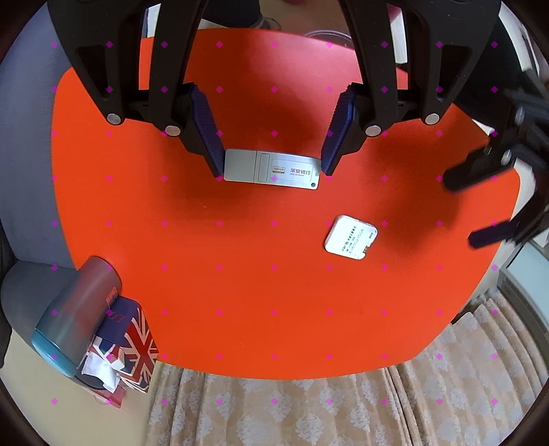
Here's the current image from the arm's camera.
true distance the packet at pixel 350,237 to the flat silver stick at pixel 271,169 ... 11.6 cm
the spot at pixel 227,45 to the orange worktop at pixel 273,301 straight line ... 26.4 cm
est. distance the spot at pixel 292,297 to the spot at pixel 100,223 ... 24.7 cm
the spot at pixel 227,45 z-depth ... 12.0 cm
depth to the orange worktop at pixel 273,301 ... 23.9 cm
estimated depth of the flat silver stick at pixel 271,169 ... 11.9 cm
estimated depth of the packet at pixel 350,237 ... 19.5 cm
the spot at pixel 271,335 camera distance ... 27.3 cm
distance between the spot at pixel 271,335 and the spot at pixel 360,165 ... 24.8 cm
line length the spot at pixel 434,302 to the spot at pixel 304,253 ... 27.9 cm
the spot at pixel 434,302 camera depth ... 27.3 cm
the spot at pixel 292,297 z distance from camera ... 23.7 cm
